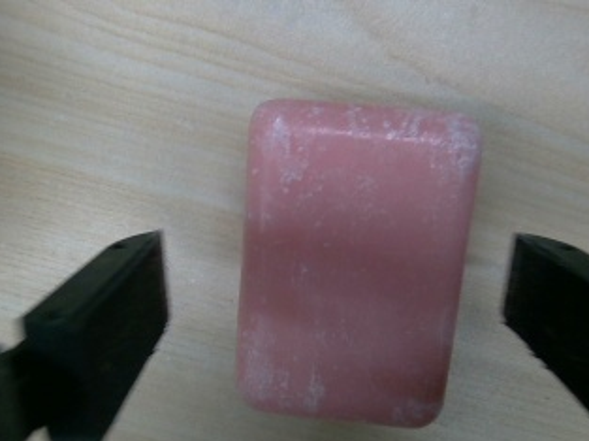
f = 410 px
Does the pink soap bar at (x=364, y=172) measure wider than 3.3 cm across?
Yes.

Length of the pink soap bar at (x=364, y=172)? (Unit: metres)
0.073 m.

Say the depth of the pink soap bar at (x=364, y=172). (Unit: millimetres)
87 mm.

